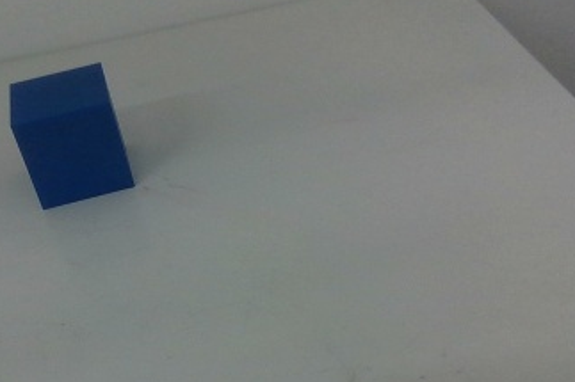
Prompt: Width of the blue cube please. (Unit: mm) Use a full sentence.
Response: The breadth of the blue cube is about 51mm.

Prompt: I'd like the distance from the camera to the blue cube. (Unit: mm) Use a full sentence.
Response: Measured from the camera, the blue cube is 410mm away.

